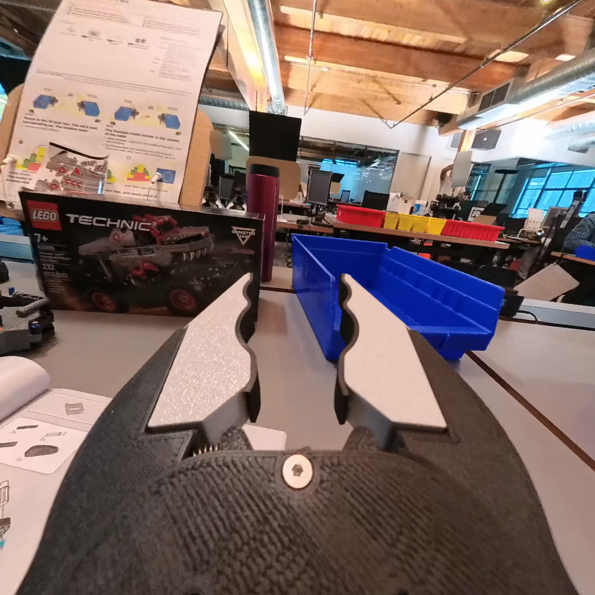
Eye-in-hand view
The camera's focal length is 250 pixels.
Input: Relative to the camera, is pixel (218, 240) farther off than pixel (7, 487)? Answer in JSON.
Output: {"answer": true}
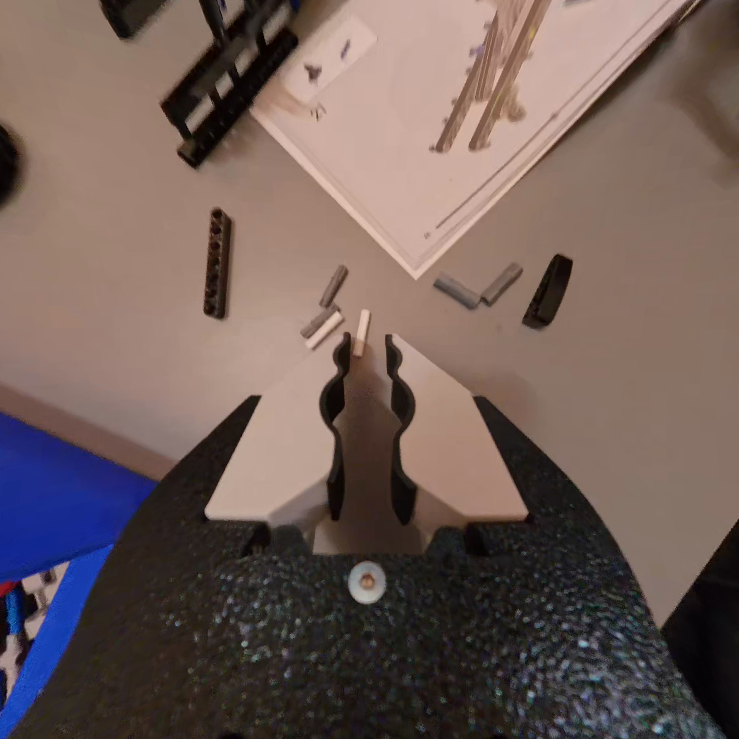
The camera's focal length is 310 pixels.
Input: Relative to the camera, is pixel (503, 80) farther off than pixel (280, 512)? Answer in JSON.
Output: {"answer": true}
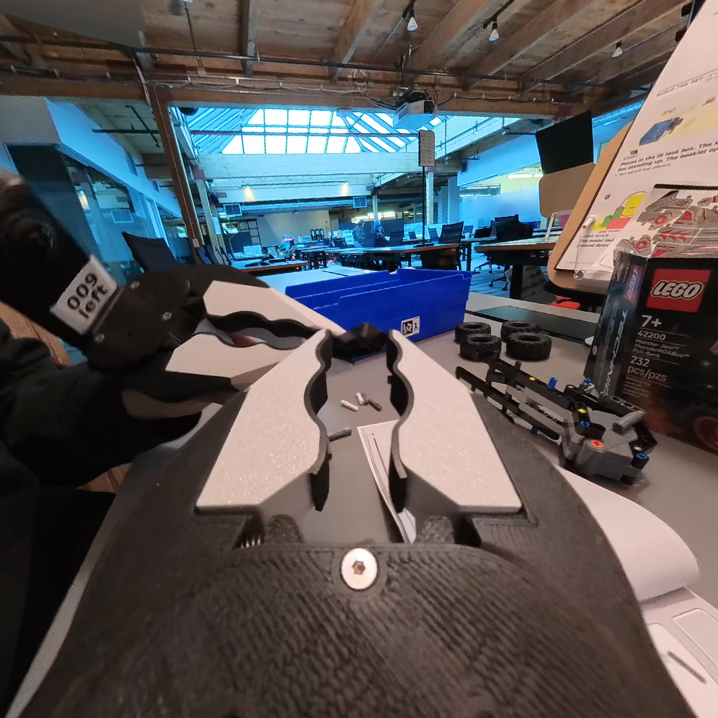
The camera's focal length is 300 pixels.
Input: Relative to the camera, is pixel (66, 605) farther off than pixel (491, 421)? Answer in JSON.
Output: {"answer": true}
